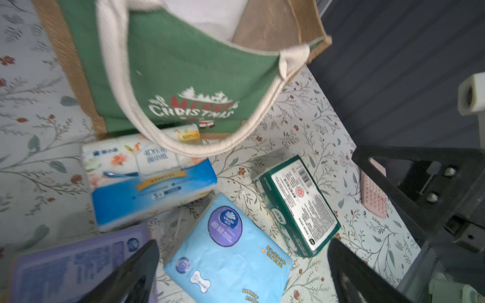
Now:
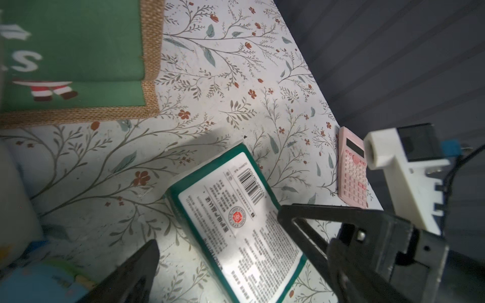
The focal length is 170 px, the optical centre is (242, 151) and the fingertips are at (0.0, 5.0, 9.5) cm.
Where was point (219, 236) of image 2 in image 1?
[291, 199]
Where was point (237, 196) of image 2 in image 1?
[298, 181]
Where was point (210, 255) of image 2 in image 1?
[287, 208]
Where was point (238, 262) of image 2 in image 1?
[301, 214]
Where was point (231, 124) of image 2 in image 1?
[284, 146]
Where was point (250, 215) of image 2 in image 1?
[306, 192]
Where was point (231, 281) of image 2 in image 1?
[298, 223]
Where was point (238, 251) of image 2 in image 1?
[301, 209]
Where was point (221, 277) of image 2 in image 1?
[292, 222]
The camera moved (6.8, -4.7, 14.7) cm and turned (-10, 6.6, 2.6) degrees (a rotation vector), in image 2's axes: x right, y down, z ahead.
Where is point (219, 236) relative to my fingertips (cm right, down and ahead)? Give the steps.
Same point in image 1: (291, 199)
Lens distortion: small
With the camera's turn undone = (291, 199) rotated by (10, -6.6, -2.6) degrees = (271, 166)
Disparity in y = 166 − 236 = -70 px
Pixels from centre = 166 − 151 = 15 px
Depth = (focal length × move down − pixels from centre × move ahead) / disparity = (170 × (-4.7) − 15 × 14.7) / (-70) = (-799 − 220.5) / (-70) = -1019.5 / (-70) = 14.6 cm
Right of the camera ≈ -2.0 cm
Down from the camera ≈ 6.9 cm
From the fingertips = (right, down, depth) − fingertips = (-2.0, 6.9, 14.6) − (0.0, 5.0, 9.5) = (-2.0, 1.9, 5.1) cm
Would the fingertips close on that exact spot? no
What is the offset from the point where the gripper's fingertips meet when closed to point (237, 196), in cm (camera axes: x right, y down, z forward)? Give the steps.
Same point in image 1: (298, 181)
Lens distortion: small
With the camera's turn undone = (298, 181) rotated by (10, -6.6, -2.6) degrees = (277, 149)
Disparity in y = 149 − 196 = -47 px
Pixels from centre = 149 − 151 = -2 px
Depth = (focal length × move down − pixels from centre × move ahead) / disparity = (170 × (-4.7) − (-2) × 14.7) / (-47) = (-799 − (-29.4)) / (-47) = -769.6 / (-47) = 16.4 cm
Right of the camera ≈ -0.5 cm
Down from the camera ≈ 4.1 cm
From the fingertips = (right, down, depth) − fingertips = (-0.5, 4.1, 16.4) − (0.0, 5.0, 9.5) = (-0.5, -0.9, 6.9) cm
Would the fingertips close on that exact spot? no
